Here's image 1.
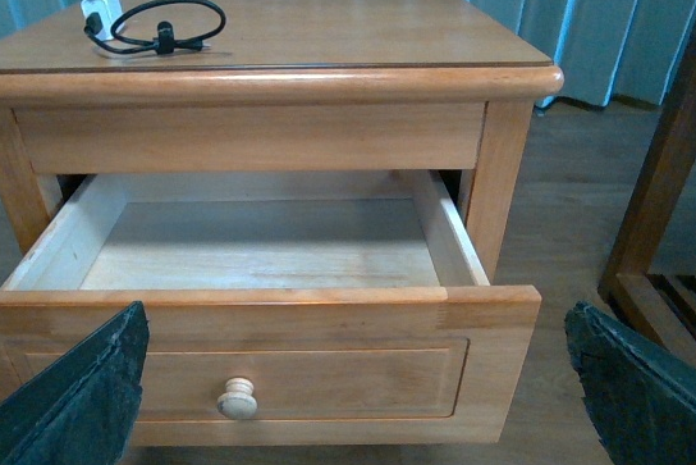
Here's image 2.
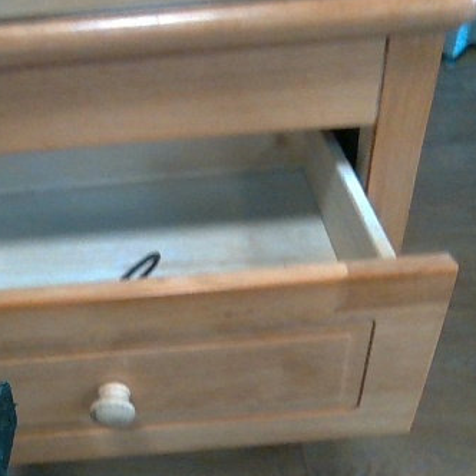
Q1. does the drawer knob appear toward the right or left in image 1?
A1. left

